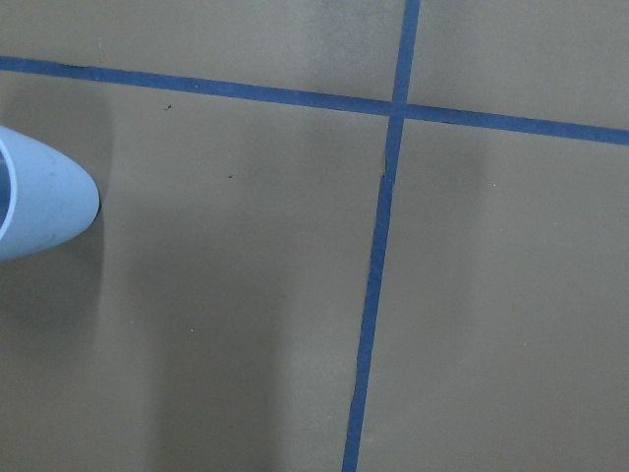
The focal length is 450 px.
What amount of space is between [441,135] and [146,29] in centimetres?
21.8

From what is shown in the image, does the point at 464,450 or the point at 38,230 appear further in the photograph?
the point at 464,450

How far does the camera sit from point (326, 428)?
0.323 meters

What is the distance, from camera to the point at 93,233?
324mm

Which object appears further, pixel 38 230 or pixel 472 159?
pixel 472 159

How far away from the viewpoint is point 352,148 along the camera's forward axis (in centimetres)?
31.6

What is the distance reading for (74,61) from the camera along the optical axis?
1.050 feet

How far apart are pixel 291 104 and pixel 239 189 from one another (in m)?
0.069

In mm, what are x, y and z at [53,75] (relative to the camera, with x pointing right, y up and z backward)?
(-185, 113, -320)

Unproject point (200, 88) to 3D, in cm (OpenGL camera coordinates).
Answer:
(-8.0, 10.2, -31.8)

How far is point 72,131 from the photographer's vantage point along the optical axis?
0.322m

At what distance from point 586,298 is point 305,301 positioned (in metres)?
0.196

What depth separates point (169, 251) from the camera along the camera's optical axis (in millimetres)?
323

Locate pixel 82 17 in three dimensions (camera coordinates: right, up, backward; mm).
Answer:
(-164, 153, -319)

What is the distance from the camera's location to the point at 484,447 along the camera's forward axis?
1.050 ft

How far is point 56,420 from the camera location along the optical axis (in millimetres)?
329

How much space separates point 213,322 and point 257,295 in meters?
0.036

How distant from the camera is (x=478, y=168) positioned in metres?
0.315

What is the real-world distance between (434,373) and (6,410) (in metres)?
0.311

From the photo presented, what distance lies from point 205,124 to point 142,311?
0.140m
